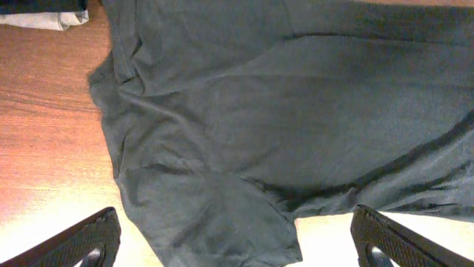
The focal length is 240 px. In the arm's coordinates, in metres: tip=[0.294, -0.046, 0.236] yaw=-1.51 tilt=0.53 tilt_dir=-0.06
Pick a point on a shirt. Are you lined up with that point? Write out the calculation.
Shirt: at (259, 111)
Going straight down, the gripper lands at: (224, 170)
Error right in the picture ≈ 0.049 m
Error up in the picture ≈ 0.085 m
Picture right, in the arm's axes = (cos(yaw), sin(yaw)) = (cos(-1.51), sin(-1.51)) = (0.061, -0.998)
Picture up, in the arm's axes = (-sin(yaw), cos(yaw)) = (0.998, 0.061)
Move = error right * picture right + error up * picture up = 0.049 * (0.061, -0.998) + 0.085 * (0.998, 0.061) = (0.088, -0.044) m
Goal = tip + move = (0.294, -0.046) + (0.088, -0.044) = (0.382, -0.090) m
Length of the move = sqrt(0.088^2 + (-0.044)^2) = 0.098 m
Lined up (within 0.02 m)? 0.098 >= 0.02, so no
